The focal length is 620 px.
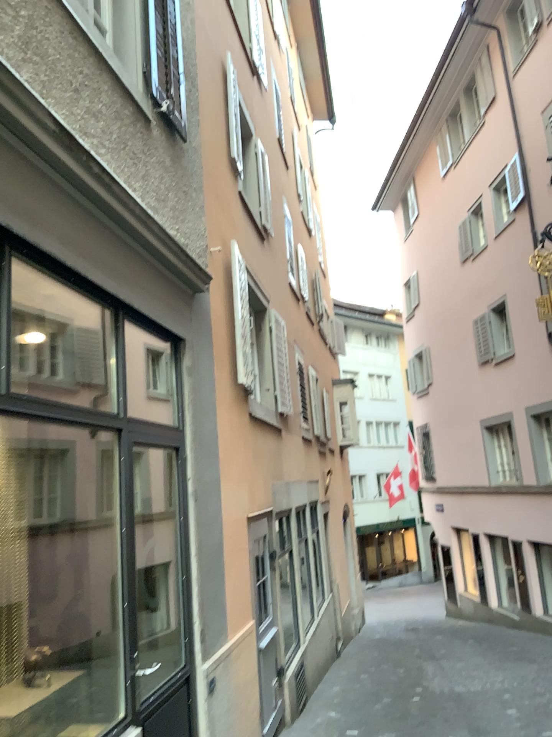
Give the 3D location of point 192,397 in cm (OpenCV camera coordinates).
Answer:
(-65, 24, 472)

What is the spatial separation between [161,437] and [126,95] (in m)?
2.17

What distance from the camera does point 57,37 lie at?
300 centimetres

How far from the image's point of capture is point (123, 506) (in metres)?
3.30

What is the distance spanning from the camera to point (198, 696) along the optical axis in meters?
4.05

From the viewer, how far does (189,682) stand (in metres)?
4.07

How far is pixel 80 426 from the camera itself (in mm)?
2982

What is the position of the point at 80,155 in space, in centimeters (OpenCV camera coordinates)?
(-93, -99, 291)

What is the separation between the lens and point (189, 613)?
4281mm

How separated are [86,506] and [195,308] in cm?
176

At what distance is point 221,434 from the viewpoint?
15.8ft

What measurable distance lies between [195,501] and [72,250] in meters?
2.21

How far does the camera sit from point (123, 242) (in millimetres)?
3625

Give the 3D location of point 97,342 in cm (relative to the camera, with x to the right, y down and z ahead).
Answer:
(-98, -13, 336)

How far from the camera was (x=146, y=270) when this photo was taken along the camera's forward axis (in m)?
3.95

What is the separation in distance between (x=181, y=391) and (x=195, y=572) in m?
1.30
